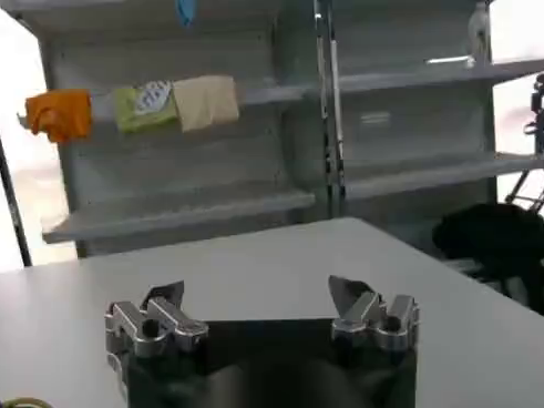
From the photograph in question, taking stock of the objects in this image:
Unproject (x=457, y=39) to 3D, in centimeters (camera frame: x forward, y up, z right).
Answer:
(167.1, 72.5, 81.4)

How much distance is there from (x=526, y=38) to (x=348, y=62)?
3.175 feet

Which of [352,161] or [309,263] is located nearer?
[309,263]

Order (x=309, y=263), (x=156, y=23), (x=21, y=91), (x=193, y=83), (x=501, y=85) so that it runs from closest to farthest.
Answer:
(x=309, y=263), (x=193, y=83), (x=156, y=23), (x=21, y=91), (x=501, y=85)

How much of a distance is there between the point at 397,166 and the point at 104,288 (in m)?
1.39

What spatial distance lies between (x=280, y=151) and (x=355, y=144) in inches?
13.18

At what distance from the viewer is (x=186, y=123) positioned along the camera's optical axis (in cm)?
113.3

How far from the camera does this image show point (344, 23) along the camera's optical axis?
156.6 centimetres

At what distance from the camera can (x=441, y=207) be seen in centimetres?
175.2

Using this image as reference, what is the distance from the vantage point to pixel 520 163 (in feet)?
4.84

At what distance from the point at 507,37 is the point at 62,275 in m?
2.19

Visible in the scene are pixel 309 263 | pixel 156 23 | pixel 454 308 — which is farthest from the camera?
pixel 156 23

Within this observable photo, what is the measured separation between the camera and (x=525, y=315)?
0.34 m

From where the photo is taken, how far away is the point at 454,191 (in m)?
1.75

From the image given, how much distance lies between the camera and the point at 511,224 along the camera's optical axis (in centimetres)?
134.0

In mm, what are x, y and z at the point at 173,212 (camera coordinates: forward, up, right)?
(1207, -28, -330)

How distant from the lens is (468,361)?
0.29 m

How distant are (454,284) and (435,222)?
1450 mm

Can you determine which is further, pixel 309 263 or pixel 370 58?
pixel 370 58

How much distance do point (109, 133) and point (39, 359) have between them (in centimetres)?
127.1

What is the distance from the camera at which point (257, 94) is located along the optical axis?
3.916 ft

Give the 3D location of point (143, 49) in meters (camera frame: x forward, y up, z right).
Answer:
(1.445, 0.618, -0.516)
